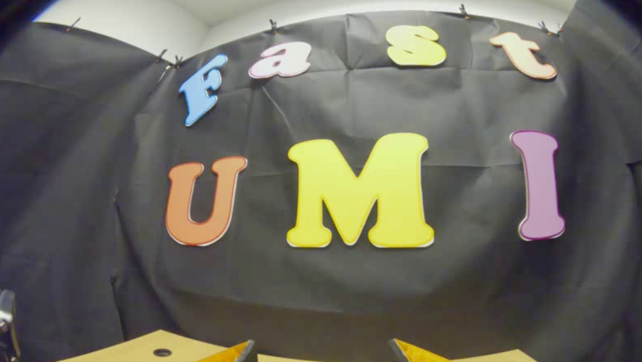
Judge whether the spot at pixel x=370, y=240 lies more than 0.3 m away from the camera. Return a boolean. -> True
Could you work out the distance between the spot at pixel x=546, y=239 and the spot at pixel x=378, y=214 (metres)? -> Around 0.440 m.
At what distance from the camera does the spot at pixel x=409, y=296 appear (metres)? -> Around 0.517 m.
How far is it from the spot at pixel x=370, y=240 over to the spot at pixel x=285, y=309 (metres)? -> Around 0.284 m.
